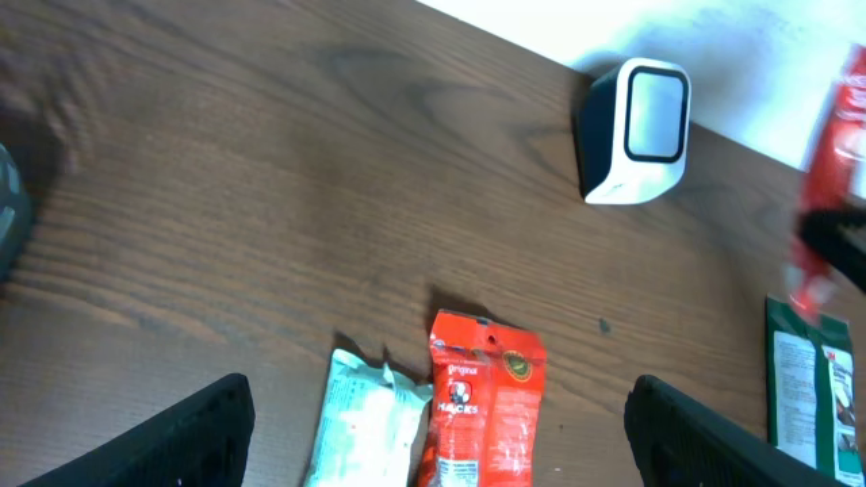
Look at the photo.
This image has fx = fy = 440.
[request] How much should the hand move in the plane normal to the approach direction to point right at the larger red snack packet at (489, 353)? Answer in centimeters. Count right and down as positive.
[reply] 4.3, 16.3
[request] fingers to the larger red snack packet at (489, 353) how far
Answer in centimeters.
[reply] 26.8
